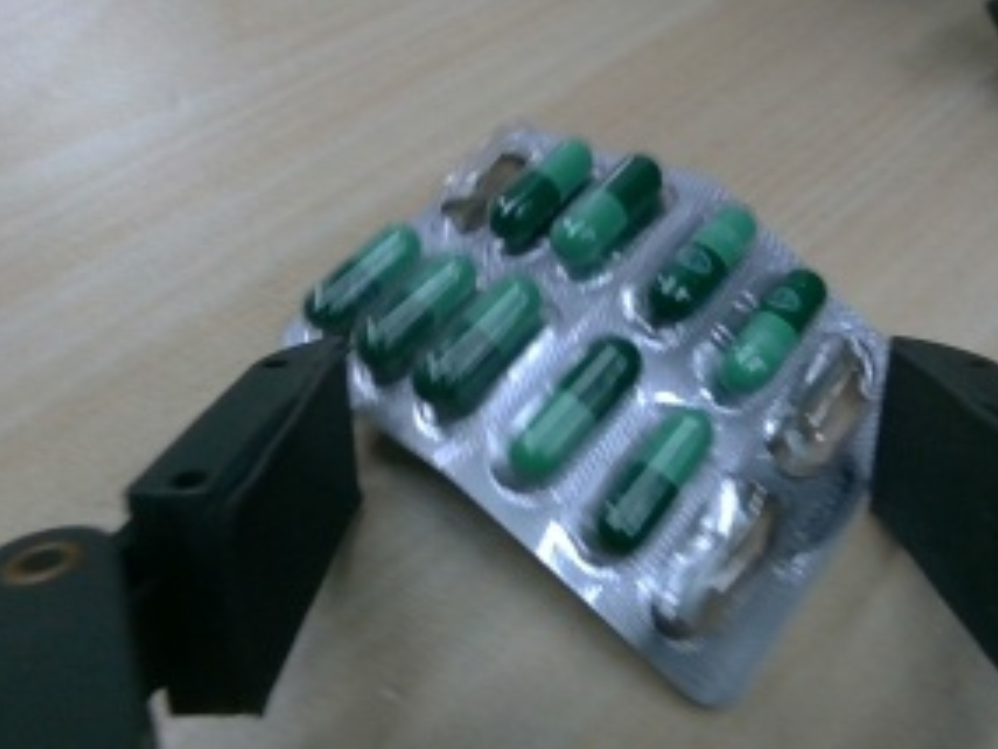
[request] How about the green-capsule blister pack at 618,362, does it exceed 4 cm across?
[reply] Yes.
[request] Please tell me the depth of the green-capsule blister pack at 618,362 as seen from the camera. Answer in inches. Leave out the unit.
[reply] 4.2
